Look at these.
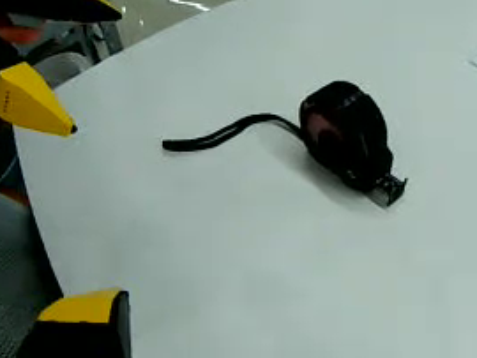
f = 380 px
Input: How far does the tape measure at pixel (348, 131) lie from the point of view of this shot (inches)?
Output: 11.7
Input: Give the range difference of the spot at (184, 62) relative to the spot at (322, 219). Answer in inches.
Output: 8.5
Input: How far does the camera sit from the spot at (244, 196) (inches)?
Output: 14.3
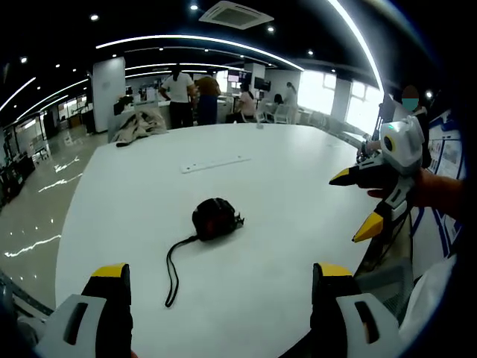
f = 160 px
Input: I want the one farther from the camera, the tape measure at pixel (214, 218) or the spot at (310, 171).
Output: spot at (310, 171)
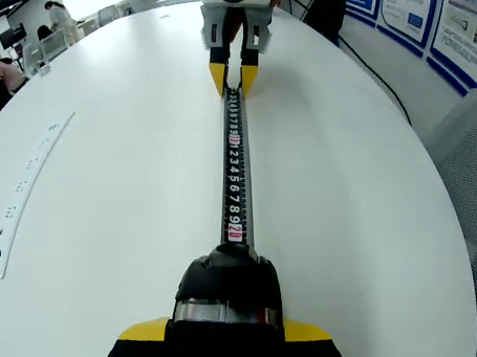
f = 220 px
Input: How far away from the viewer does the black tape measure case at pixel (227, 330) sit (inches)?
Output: 2.4
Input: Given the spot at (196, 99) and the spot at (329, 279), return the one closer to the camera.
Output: spot at (329, 279)
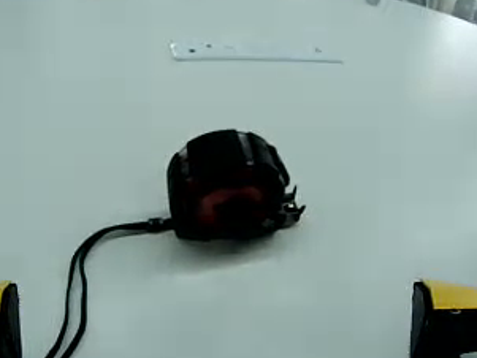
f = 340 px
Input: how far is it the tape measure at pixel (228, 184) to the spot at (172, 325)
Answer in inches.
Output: 4.2
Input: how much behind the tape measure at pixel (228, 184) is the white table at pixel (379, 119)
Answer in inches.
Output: 8.7
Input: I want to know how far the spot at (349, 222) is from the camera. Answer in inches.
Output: 12.0
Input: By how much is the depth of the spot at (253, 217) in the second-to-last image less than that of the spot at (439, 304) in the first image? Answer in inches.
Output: 3.1
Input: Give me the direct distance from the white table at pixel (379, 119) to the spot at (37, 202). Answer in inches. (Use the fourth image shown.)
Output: 16.8
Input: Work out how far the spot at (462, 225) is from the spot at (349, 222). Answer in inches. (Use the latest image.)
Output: 6.0
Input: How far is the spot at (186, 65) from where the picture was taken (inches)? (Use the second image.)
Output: 195.9
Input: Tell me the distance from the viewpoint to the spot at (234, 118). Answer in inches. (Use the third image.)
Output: 9.6
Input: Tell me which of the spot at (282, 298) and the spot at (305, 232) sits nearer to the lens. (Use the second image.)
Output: spot at (282, 298)
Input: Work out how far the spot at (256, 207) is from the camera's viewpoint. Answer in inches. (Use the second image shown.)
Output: 16.8
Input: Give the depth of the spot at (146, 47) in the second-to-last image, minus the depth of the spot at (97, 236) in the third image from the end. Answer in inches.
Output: 7.8
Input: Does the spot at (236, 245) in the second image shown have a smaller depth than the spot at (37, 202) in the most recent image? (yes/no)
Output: no
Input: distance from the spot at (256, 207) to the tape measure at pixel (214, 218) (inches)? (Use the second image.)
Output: 6.6
